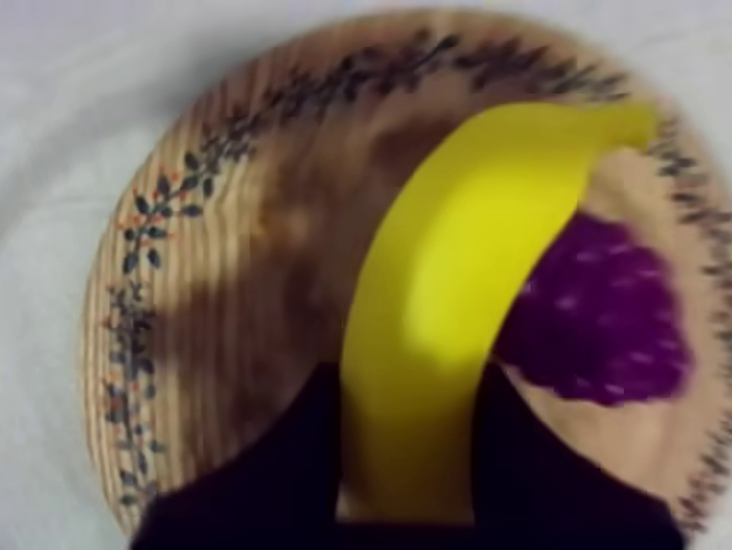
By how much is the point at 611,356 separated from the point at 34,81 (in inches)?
9.79

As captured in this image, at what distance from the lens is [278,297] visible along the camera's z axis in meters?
0.211

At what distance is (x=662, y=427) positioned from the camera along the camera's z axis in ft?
0.747

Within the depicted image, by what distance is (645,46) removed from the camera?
0.729ft

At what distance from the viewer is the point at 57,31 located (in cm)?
19.7

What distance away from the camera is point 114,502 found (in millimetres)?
203

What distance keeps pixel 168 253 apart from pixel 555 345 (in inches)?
5.61

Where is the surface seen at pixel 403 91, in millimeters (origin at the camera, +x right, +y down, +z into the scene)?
(14, -70, 209)

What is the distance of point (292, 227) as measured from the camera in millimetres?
210

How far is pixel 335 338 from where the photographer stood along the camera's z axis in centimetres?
21.5

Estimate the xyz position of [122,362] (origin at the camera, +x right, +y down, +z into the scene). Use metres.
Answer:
(-0.095, 0.033, 0.203)

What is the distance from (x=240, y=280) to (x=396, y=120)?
8.4 cm

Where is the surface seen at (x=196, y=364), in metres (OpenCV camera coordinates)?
(-0.065, 0.034, 0.209)

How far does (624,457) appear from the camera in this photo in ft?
0.751

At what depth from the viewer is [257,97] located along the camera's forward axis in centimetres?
20.2

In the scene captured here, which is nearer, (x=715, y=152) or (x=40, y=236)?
(x=40, y=236)

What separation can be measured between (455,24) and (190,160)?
0.114 m

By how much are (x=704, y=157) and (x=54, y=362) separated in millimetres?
292

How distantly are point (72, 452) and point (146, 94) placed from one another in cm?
14.8
